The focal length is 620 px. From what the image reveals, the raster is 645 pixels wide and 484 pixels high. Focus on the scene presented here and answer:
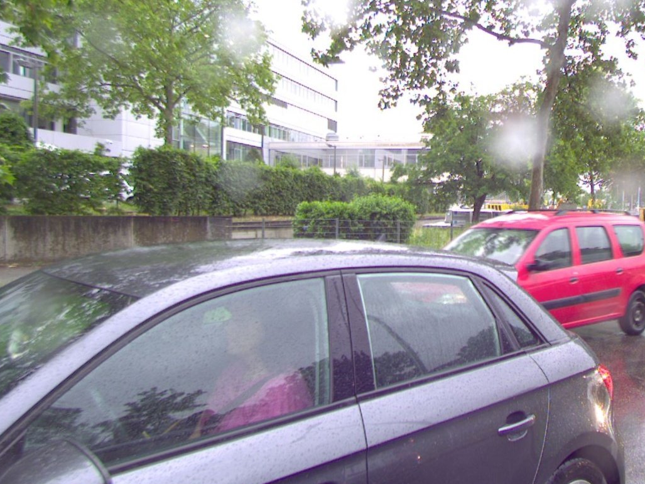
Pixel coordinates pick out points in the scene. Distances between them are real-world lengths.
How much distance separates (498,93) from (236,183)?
20418 mm

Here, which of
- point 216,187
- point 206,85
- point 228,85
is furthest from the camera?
point 228,85

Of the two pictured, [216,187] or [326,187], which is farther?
[326,187]

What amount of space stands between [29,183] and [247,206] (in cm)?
763

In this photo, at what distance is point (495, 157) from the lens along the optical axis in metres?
31.3

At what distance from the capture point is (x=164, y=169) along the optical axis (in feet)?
60.4

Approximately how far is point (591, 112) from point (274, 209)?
44.0 feet

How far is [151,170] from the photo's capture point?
18243 mm

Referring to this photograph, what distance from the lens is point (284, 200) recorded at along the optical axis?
84.0 feet

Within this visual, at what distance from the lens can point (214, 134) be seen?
2697 inches

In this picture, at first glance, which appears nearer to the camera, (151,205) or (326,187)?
(151,205)

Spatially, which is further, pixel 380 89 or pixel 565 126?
pixel 565 126

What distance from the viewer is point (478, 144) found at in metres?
37.2

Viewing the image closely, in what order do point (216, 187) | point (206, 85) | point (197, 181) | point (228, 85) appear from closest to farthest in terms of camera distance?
point (197, 181), point (216, 187), point (206, 85), point (228, 85)

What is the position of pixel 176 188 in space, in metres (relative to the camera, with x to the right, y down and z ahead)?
(-4.10, -1.49, 18.75)

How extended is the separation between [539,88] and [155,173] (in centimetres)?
1086

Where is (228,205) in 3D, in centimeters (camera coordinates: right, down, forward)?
(-312, -120, 2189)

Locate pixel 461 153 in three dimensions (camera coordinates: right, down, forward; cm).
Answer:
(733, -448, 3200)

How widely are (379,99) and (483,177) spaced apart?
64.2 ft

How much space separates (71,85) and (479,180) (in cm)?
2005

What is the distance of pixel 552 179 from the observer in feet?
108

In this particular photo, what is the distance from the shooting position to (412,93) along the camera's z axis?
1451 centimetres

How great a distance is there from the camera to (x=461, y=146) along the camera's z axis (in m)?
32.3
